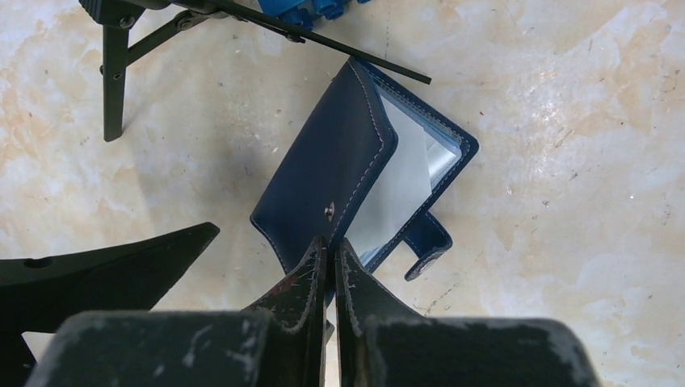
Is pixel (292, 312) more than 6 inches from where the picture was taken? no
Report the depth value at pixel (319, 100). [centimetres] ~16.5 centimetres
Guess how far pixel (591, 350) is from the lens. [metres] ~0.189 metres
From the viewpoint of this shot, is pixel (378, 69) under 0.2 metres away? yes
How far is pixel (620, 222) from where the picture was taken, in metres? ~0.166 metres
